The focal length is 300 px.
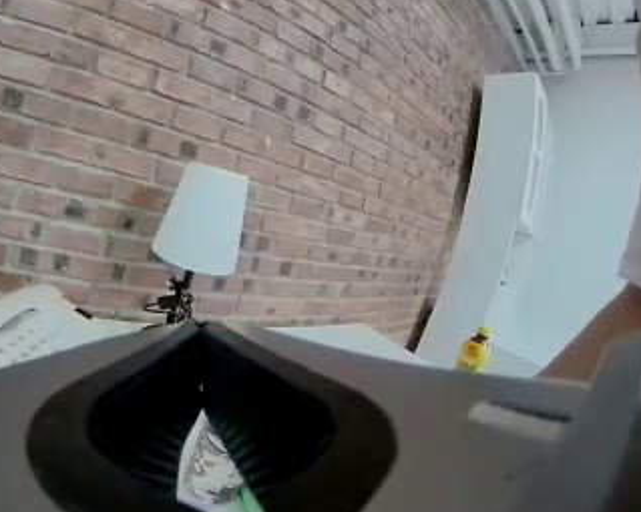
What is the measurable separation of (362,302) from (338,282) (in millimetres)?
198

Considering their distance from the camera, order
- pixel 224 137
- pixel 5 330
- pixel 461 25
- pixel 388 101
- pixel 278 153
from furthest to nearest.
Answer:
pixel 461 25
pixel 388 101
pixel 278 153
pixel 224 137
pixel 5 330

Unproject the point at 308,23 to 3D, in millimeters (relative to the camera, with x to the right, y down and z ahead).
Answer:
(11, -598, 662)

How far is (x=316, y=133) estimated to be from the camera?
79.0 centimetres

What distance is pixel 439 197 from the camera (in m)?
1.418

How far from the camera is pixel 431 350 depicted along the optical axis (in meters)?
1.607

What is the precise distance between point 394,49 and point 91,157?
1021 mm

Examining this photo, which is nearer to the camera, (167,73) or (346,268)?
(167,73)

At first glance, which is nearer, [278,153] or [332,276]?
[278,153]

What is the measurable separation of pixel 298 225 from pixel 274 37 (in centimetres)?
50.1

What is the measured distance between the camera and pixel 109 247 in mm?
510

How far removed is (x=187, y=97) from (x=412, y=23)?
0.966 meters

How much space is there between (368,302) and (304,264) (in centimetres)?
43.1

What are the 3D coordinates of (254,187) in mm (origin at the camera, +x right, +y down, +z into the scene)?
(-154, -162, 707)

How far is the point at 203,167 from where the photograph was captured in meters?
0.458

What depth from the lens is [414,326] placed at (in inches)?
66.09

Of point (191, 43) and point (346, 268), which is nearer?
point (191, 43)

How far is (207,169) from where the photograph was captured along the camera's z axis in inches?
18.09

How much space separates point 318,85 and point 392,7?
50.7cm

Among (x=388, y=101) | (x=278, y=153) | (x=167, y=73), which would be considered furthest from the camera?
(x=388, y=101)

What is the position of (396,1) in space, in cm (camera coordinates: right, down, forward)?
(34.8, -86.7, 89.1)

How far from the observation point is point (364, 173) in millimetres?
985

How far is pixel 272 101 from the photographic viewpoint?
0.661 m
